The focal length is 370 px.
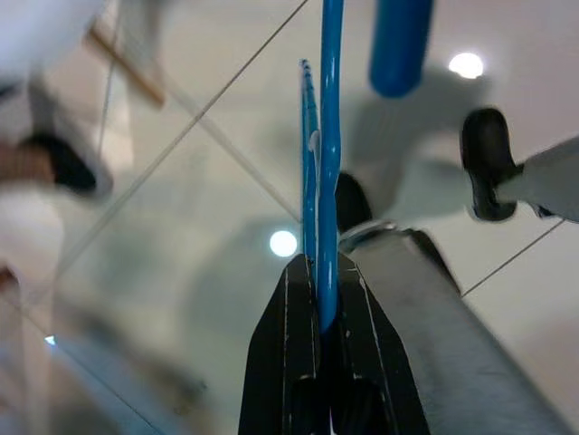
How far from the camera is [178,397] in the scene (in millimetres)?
890

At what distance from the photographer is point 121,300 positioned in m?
0.843

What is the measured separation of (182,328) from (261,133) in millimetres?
487

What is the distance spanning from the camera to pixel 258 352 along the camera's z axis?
0.067 meters

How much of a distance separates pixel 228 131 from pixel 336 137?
2.065ft

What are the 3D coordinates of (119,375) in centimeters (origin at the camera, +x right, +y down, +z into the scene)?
(-41.5, 38.2, 89.0)

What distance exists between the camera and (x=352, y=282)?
81 mm

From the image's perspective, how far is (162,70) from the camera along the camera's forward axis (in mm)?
657

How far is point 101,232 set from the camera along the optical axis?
794 mm

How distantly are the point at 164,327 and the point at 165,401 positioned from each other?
198 mm

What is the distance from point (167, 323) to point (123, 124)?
0.445 meters

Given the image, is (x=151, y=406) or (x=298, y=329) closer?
(x=298, y=329)

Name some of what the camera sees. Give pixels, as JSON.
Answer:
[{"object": "thin blue hanger", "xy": [329, 135]}]

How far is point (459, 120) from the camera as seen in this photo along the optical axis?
2.134ft

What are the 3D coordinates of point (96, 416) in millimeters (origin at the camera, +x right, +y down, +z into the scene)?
(-484, 493, 913)

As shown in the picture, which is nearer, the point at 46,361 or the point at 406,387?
the point at 406,387

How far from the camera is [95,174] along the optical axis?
0.744 metres
